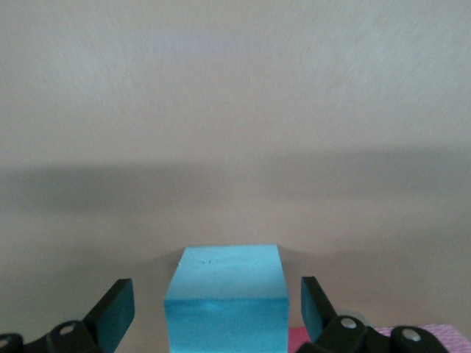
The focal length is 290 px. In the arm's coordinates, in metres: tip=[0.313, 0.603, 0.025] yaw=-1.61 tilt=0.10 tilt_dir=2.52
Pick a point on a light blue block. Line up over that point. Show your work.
Light blue block: at (225, 293)
Going straight down, the gripper lands at: (218, 281)
Gap right in the picture ≈ 0.007 m
Gap up in the picture ≈ 0.010 m, ignoring height (the point only appears below the landing spot because of the viewpoint)
Picture right, in the arm's axes = (cos(yaw), sin(yaw)) = (cos(-1.61), sin(-1.61)) = (-0.039, -0.999)
Picture up, in the arm's axes = (-sin(yaw), cos(yaw)) = (0.999, -0.039)
Move = gap right × picture right + gap up × picture up = 0.007 × (-0.039, -0.999) + 0.010 × (0.999, -0.039) = (0.010, -0.007) m
New position = tip + move = (0.313, 0.603) + (0.010, -0.007) = (0.323, 0.596) m
Distance to move = √(0.010² + (-0.007)²) = 0.012 m
Lined up already (within 0.02 m)? 0.012 < 0.02, so yes
